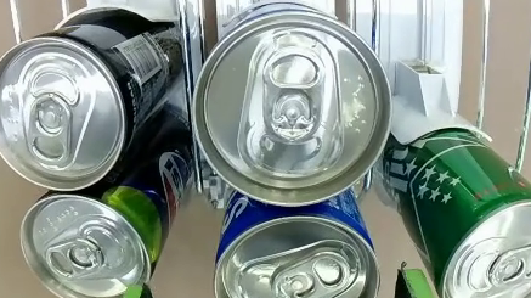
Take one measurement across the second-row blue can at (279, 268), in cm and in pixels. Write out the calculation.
True span ≈ 4.9 cm
Endpoints: (216, 269), (377, 267)
Span in pixels = √((377 - 216)² + (269 - 267)²) = 161 px
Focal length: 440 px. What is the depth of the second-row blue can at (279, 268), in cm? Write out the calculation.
Distance = focal length × true span / span in pixels = 440 × 4.9 / 161 = 13.4 cm
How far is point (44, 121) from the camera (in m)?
0.133
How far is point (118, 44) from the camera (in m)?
0.143
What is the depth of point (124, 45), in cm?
14.7
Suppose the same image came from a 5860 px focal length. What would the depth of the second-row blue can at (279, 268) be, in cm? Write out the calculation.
Distance = focal length × true span / span in pixels = 5860 × 4.9 / 161 = 178.3 cm
